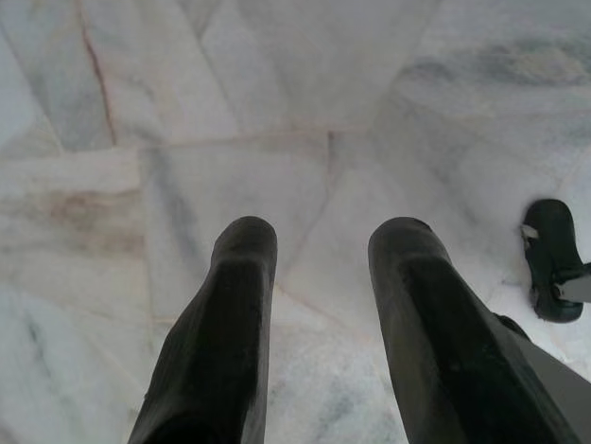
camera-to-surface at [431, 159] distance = 59.7 cm
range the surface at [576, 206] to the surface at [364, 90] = 36.4 cm
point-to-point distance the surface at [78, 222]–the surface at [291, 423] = 51.2 cm
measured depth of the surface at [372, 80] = 60.4 cm
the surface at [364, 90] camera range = 60.6 cm
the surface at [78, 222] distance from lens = 69.2 cm
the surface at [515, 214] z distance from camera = 58.6 cm
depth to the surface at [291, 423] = 65.1 cm
